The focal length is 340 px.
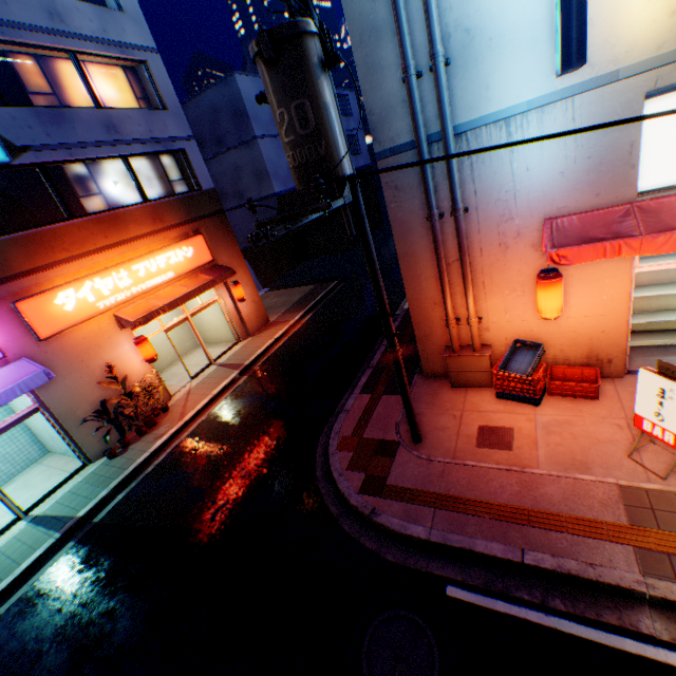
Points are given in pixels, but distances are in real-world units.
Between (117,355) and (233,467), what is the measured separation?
19.8 ft

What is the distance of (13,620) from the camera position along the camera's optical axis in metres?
6.76

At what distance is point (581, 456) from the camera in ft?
20.0

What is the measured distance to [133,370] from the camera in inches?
466

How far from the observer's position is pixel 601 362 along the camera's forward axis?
7449 millimetres

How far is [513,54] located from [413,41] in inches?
67.8

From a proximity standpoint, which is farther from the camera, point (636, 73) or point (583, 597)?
point (636, 73)

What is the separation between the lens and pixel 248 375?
13414 millimetres

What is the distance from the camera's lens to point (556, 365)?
780cm

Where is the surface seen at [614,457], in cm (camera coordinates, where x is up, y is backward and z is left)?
(-209, -590, -482)

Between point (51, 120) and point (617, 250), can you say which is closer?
point (617, 250)

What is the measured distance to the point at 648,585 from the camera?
4.29m

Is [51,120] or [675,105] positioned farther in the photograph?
[51,120]

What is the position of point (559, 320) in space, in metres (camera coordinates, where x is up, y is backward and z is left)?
(0.38, -7.36, -4.82)

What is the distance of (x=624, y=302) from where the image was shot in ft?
22.0

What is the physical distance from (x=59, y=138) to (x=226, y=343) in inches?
378

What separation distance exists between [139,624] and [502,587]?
6.13m

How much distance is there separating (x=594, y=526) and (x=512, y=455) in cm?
163

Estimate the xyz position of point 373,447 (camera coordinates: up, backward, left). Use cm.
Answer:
(-251, -776, -81)

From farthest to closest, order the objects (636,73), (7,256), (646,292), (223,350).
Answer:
(223,350)
(7,256)
(646,292)
(636,73)

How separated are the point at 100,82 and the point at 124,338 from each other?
8.90 m

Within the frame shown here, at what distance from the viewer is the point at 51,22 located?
1002 cm

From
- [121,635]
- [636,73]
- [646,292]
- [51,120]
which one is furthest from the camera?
[51,120]
